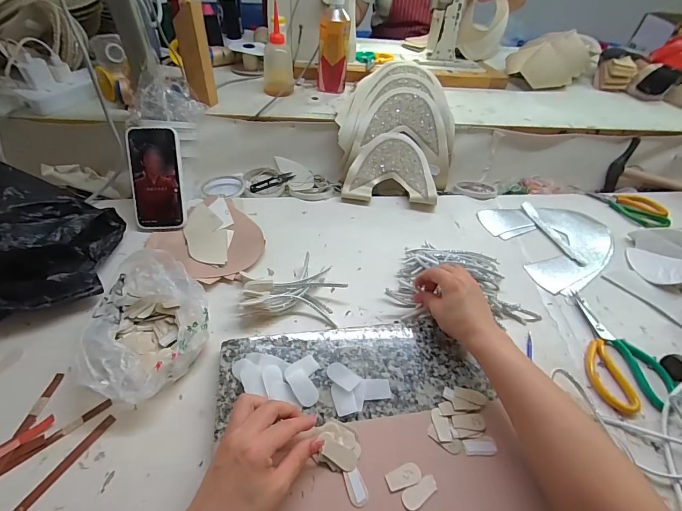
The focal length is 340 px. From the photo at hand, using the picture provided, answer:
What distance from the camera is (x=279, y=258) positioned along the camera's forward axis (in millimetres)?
581

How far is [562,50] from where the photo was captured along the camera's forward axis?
0.83m

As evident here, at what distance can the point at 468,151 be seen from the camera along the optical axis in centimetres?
77.5

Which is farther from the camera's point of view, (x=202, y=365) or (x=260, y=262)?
(x=260, y=262)

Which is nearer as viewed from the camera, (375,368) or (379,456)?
(379,456)

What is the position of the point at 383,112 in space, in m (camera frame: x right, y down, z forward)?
(0.088, -0.294, 0.708)

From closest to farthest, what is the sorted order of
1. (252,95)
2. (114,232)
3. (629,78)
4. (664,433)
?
(664,433) → (114,232) → (252,95) → (629,78)

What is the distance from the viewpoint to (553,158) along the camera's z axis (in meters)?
0.80

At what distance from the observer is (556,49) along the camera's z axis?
0.82 metres

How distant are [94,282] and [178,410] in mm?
238

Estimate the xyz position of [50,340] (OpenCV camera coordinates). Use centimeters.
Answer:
(-38.2, 11.2, 45.3)

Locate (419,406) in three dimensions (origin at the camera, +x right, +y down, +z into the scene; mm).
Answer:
(94, 181, 413)

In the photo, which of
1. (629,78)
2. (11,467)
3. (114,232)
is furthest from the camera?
(629,78)

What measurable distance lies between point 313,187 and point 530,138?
0.50 metres

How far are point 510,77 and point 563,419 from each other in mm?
904

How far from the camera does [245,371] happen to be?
41.2cm

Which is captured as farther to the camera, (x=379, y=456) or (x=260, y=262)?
(x=260, y=262)

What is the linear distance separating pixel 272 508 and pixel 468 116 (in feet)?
2.62

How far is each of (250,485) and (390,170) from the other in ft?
1.90

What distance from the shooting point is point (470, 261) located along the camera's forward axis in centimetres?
57.0

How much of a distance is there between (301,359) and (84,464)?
252 millimetres

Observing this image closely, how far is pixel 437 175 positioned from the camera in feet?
2.34

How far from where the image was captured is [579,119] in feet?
2.60
